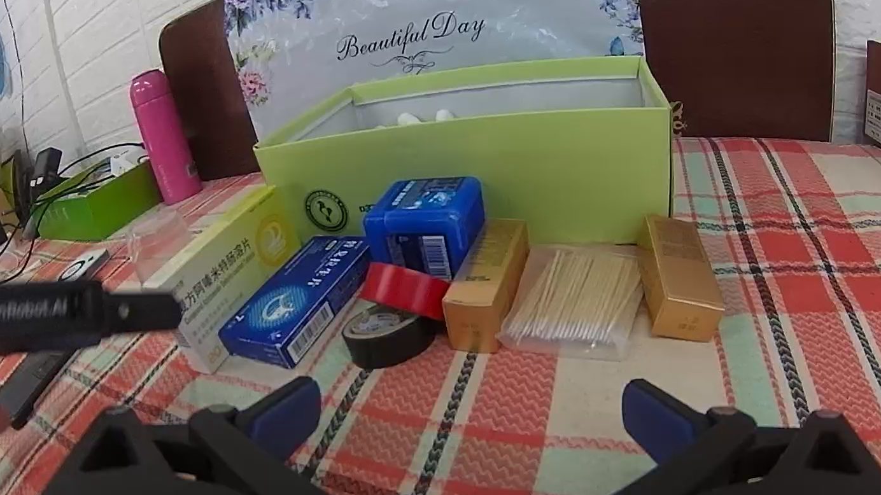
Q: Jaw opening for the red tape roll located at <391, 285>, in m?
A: ~0.020 m
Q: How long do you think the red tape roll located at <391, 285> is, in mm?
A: ~40 mm
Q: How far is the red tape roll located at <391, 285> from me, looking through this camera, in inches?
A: ~9.0 in
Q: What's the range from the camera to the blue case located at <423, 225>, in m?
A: ~0.248 m
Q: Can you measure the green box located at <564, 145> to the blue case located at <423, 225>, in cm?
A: ~9.1 cm
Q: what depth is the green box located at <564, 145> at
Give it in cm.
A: ~25.8 cm
